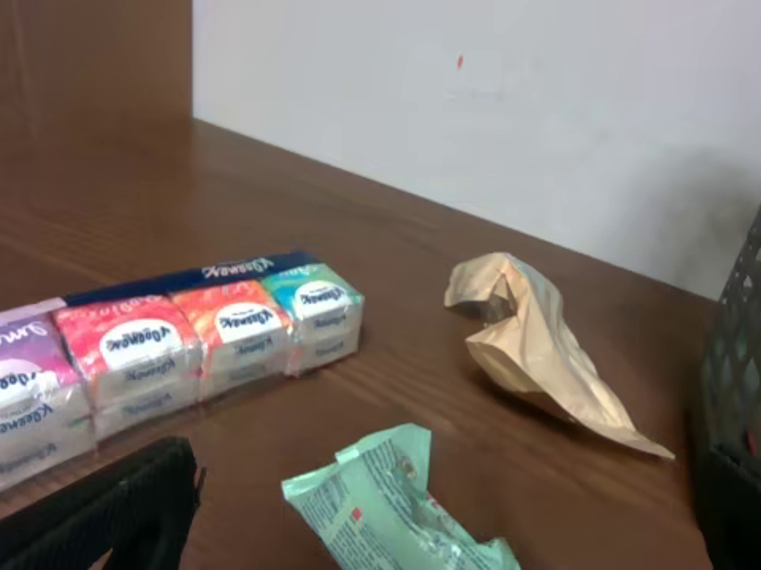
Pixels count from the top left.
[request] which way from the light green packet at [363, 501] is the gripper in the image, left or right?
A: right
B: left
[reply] A
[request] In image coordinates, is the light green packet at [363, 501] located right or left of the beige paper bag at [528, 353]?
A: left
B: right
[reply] A
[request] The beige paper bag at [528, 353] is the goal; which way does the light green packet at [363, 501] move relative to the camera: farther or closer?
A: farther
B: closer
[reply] A
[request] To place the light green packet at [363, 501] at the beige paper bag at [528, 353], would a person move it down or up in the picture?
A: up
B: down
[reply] A
